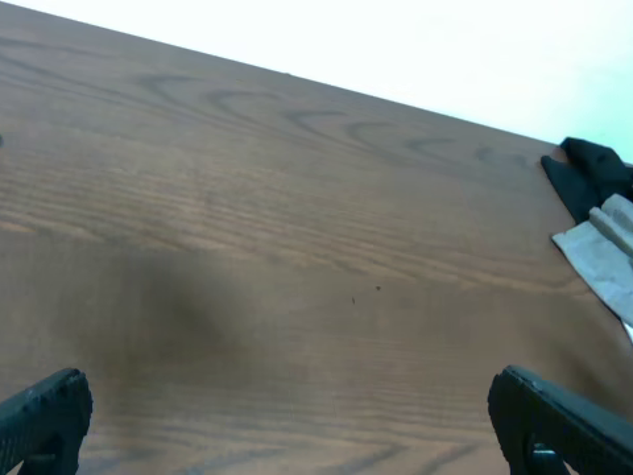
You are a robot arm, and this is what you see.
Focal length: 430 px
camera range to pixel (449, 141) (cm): 70.9
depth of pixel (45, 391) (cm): 7.5
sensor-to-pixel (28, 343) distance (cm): 32.0
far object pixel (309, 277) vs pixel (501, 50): pixel (501, 50)
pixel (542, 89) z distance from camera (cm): 72.8
